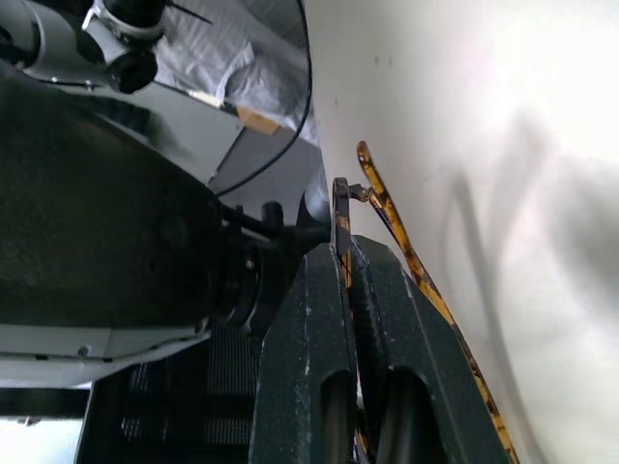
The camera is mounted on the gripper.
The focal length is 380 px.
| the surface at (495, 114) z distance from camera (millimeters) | 146 |
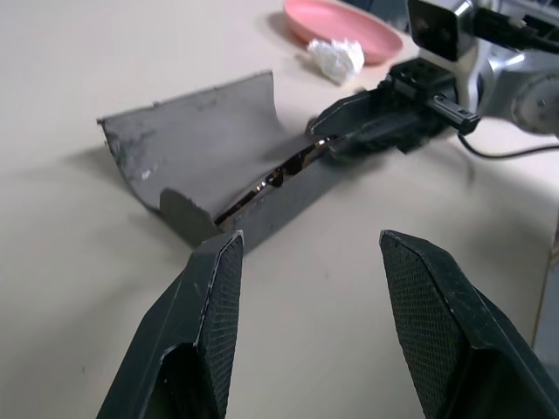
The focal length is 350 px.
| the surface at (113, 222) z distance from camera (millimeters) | 196 |
